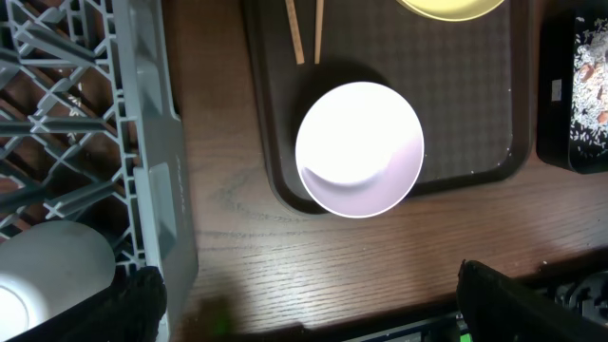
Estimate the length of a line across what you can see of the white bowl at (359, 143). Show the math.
Real size ≈ 12.0 cm
Edge pixels: (359, 82), (359, 217)
Apparent size = 217 - 82 = 135 px
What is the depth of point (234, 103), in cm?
29.0
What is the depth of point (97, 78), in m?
0.262
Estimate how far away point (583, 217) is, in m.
0.395
